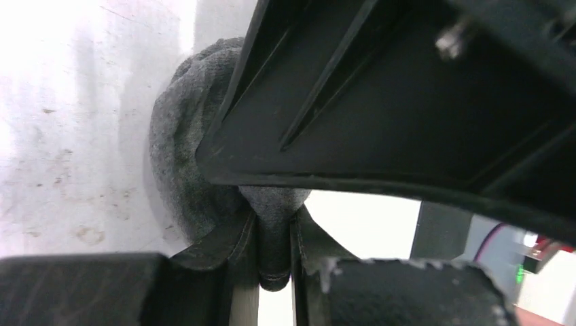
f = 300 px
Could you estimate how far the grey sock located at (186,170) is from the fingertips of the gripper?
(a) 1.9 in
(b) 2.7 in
a
